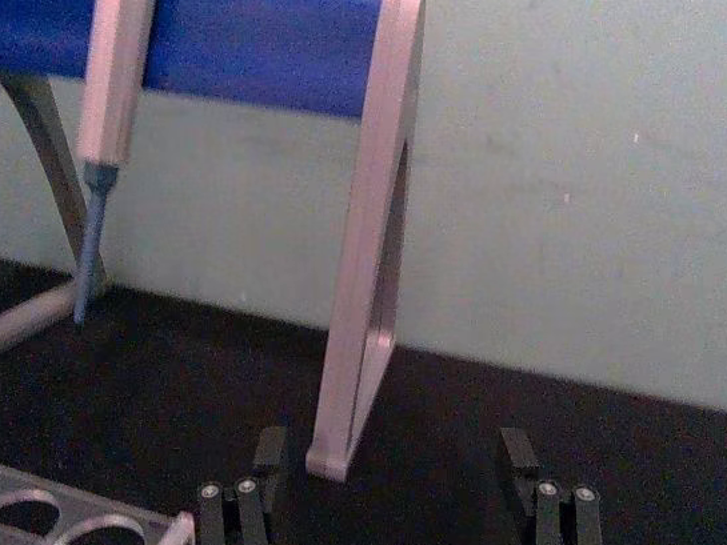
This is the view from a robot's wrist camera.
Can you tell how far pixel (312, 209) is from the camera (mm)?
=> It's about 454 mm away.
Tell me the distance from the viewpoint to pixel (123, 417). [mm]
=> 345 mm from the camera.
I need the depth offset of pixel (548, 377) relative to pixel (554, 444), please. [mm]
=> It's 81 mm deeper.
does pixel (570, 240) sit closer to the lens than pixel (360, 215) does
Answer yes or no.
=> No.
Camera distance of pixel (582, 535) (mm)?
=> Pixel (582, 535) sits about 121 mm away.
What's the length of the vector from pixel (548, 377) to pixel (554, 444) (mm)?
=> My estimate is 90 mm.
